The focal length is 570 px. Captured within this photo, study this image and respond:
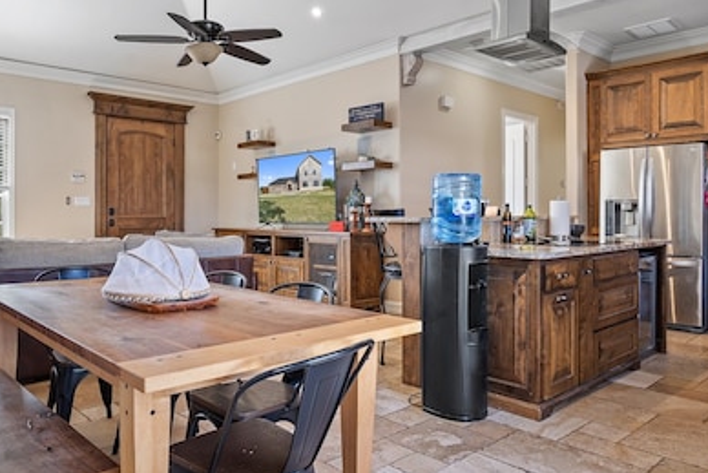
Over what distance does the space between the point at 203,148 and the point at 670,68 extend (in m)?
5.89

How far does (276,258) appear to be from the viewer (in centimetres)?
608

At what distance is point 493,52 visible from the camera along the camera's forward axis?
14.3 feet

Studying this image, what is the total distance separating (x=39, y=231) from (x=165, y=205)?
1.68m

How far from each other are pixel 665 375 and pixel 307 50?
483 cm

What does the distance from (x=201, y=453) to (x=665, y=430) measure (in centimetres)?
247

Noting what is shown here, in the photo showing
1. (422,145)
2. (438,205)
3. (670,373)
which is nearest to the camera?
(438,205)

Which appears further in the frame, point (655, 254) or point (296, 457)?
point (655, 254)

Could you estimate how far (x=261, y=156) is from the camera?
781cm

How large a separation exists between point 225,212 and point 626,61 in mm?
5448

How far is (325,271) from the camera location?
5.63 meters

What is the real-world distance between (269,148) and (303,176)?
1.28 metres

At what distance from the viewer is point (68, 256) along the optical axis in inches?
140

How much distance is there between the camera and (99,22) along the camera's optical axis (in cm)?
628

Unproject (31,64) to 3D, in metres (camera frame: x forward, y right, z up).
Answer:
(6.64, -3.90, 2.08)

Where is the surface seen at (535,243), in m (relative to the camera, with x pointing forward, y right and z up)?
(3.80, 1.18, -0.04)

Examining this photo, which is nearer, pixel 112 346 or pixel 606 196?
pixel 112 346

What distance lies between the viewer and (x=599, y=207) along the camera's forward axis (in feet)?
18.9

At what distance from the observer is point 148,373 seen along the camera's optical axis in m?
1.23

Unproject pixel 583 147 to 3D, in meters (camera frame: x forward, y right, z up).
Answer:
(5.82, 2.27, 0.90)

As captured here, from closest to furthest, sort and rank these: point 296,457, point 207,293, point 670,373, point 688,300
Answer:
point 296,457
point 207,293
point 670,373
point 688,300

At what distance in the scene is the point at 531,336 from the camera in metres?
3.07

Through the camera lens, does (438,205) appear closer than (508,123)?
Yes
